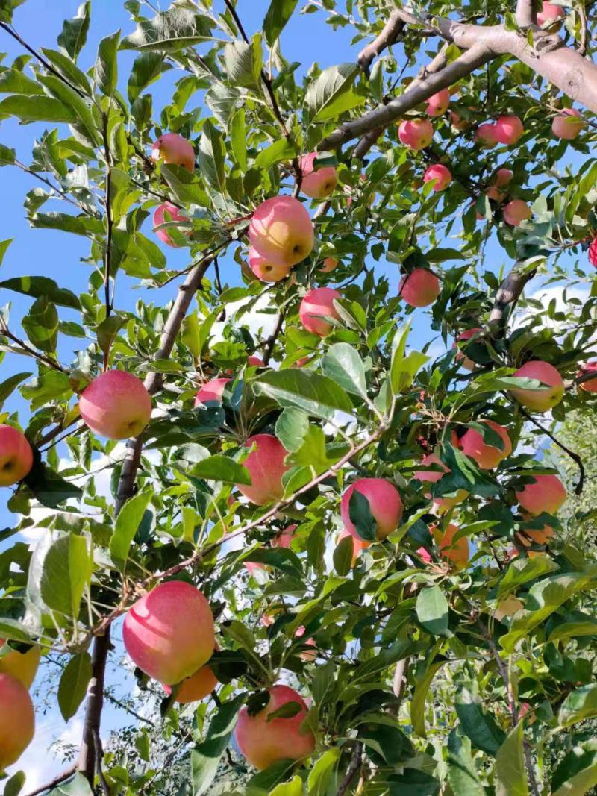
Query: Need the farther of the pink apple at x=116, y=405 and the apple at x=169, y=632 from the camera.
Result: pink apple
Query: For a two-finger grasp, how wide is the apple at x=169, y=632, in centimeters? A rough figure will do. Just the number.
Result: 8
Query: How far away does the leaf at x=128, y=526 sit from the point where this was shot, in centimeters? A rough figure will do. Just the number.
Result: 74
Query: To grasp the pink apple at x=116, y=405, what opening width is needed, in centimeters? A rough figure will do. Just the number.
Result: 7
